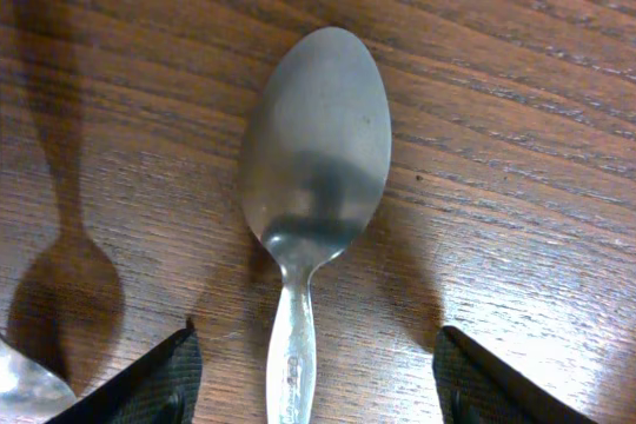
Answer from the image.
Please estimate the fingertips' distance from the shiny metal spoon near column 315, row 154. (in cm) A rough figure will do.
roughly 5 cm

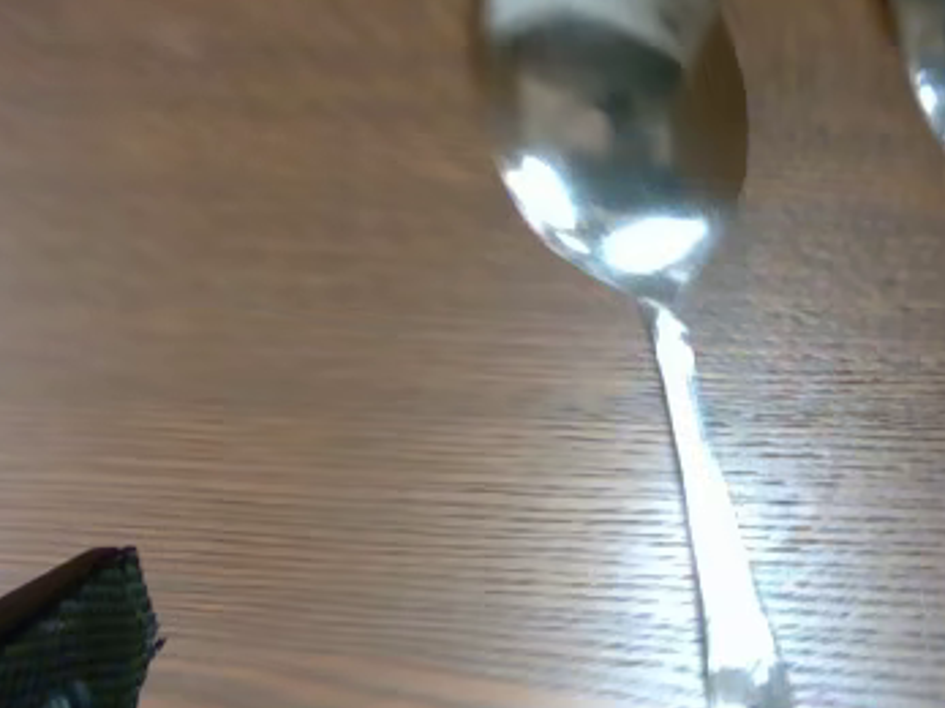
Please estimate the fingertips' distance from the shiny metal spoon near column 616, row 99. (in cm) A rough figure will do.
roughly 8 cm

